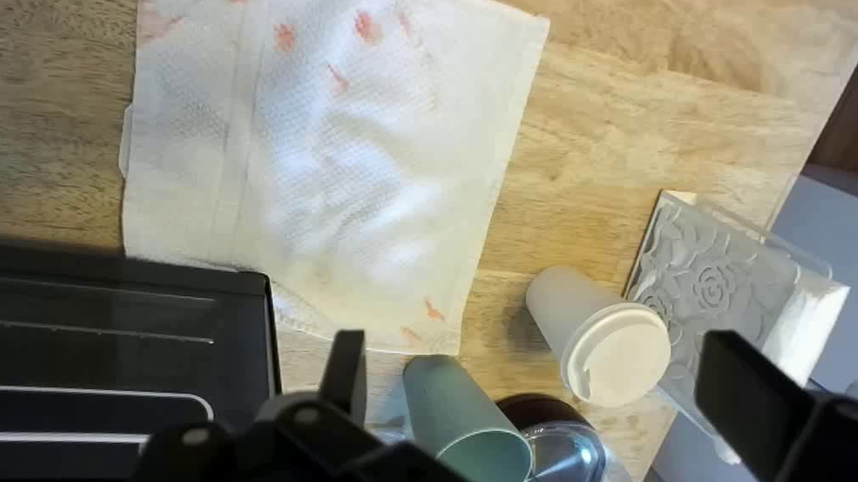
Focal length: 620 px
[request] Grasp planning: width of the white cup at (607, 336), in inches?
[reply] 3.2 inches
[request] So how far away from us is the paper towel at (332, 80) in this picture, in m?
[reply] 0.419 metres
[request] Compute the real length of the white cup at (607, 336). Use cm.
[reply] 11.8 centimetres
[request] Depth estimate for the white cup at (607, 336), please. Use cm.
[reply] 45.9 centimetres
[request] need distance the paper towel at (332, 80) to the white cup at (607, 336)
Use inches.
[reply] 10.5 inches
